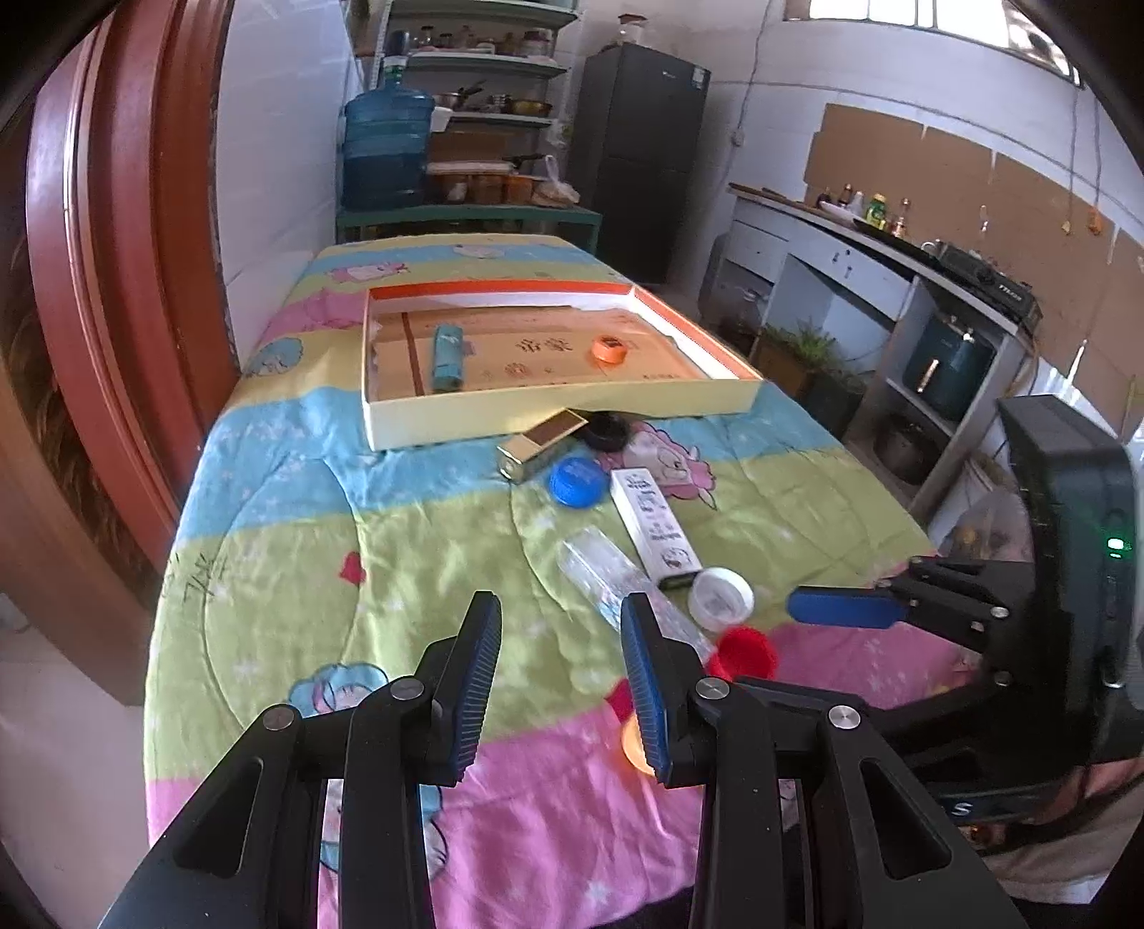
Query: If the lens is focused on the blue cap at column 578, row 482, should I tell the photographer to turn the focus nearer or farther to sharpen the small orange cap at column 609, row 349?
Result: Farther
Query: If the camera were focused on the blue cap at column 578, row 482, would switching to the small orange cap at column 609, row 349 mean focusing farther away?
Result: Yes
